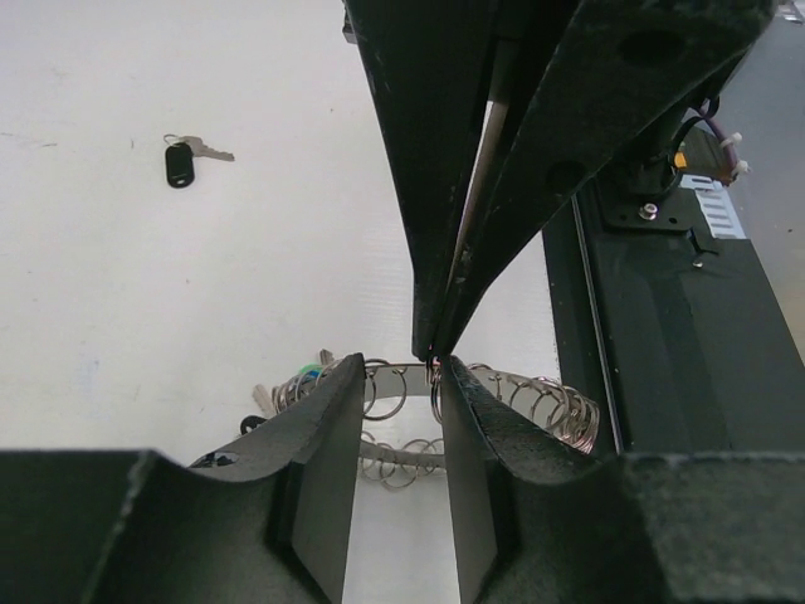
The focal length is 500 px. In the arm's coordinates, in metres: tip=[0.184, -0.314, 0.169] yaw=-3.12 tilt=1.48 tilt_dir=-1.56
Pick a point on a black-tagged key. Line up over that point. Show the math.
Black-tagged key: at (180, 170)
Going straight down, the gripper lands at: (389, 494)
Error right in the image ~ -0.174 m
Error up in the image ~ 0.247 m
Image right, in the arm's axes = (cos(yaw), sin(yaw)) = (cos(-3.12), sin(-3.12)) = (-1.000, -0.022)
Image up, in the arm's axes = (-sin(yaw), cos(yaw)) = (0.022, -1.000)
Move = error right * image right + error up * image up = -0.174 * (-1.000, -0.022) + 0.247 * (0.022, -1.000) = (0.179, -0.243) m
Goal = tip + move = (0.184, -0.314) + (0.179, -0.243) = (0.363, -0.557) m
Distance to move = sqrt(0.179**2 + (-0.243)**2) = 0.302 m
Already lined up (within 0.02 m)? 0.302 >= 0.02, so no
